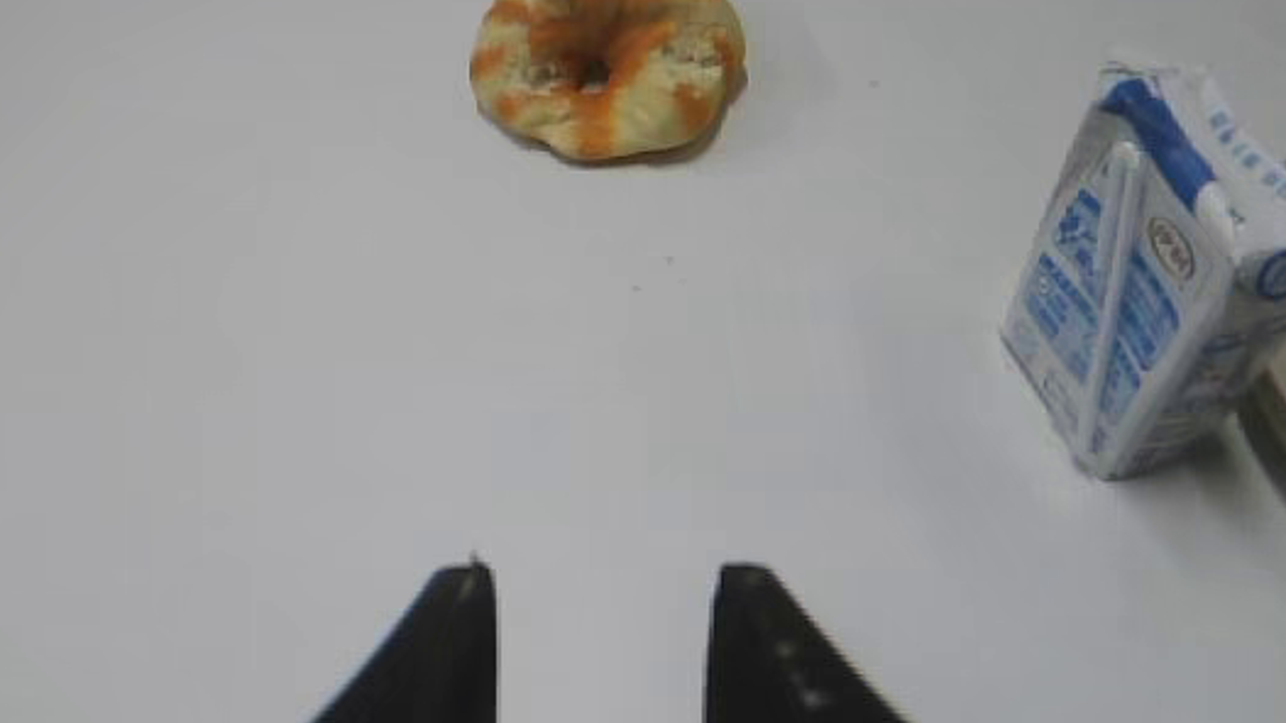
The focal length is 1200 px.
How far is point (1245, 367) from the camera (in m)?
0.31
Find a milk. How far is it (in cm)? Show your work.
Pixel: (1162, 269)
Endpoints: (1040, 220), (1277, 346)
Span in the image = √((1277 − 1040)² + (346 − 220)²) = 268 px
Real span ≈ 6.8 cm
Distance from the camera = focal length × real span / span in the image = 1200 × 6.8 / 268 = 30.4 cm
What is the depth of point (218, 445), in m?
0.37
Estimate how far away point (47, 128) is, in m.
0.46
